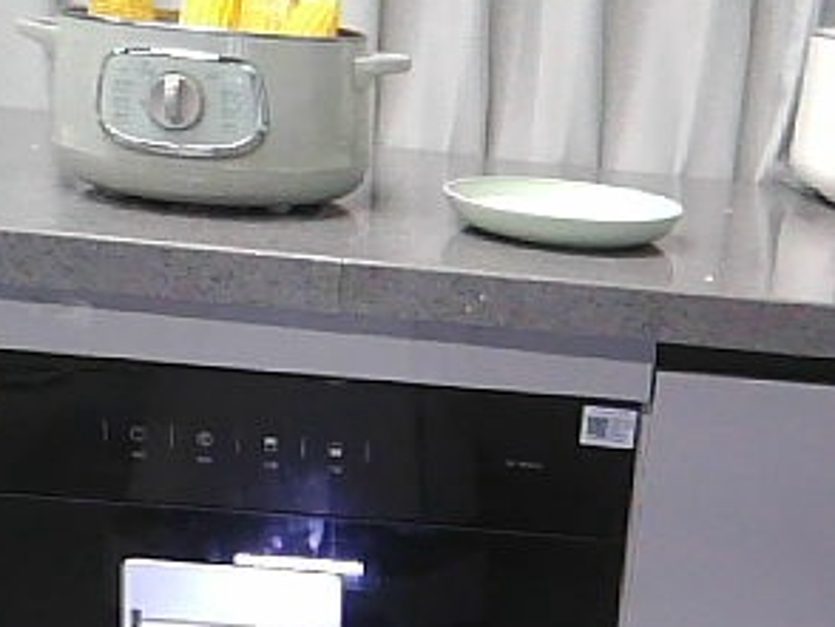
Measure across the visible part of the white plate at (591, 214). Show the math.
Actual span ≈ 17.2 cm
Opposite edges: (454, 204), (675, 221)
Span in the image = √((675 - 454)² + (221 - 204)²) = 222 px
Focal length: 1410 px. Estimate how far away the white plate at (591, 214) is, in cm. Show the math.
Depth = focal length × actual span / span in the image = 1410 × 17.2 / 222 = 109.2 cm
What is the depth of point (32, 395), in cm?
101.6
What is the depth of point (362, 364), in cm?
101.3
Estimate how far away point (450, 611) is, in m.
1.08
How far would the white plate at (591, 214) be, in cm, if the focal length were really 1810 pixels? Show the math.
Depth = focal length × actual span / span in the image = 1810 × 17.2 / 222 = 140.2 cm
